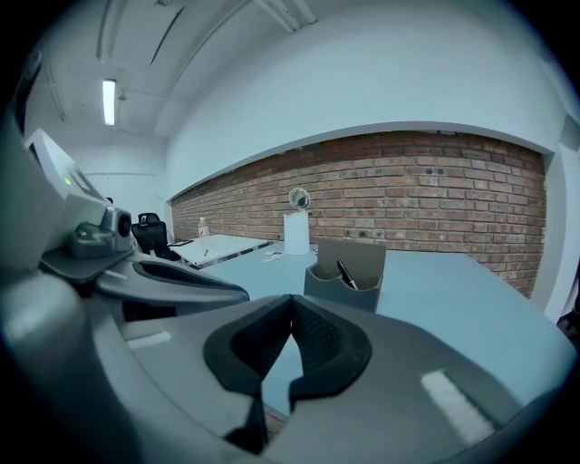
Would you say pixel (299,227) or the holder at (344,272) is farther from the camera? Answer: Pixel (299,227) is the more distant one.
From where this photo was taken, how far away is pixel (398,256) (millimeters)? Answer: 556 millimeters or so.
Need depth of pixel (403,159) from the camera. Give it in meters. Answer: The camera is 0.551 meters from pixel (403,159).
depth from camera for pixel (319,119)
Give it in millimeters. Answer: 628 millimeters, roughly.
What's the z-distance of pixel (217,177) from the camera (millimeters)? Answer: Roughly 1378 millimeters.
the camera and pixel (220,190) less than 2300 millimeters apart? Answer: Yes
